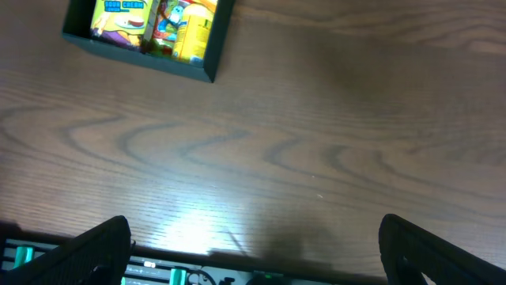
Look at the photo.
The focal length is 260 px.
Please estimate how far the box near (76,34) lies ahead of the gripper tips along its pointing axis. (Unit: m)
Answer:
0.330 m
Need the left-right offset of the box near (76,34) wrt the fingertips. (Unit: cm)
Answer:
left 25.8 cm
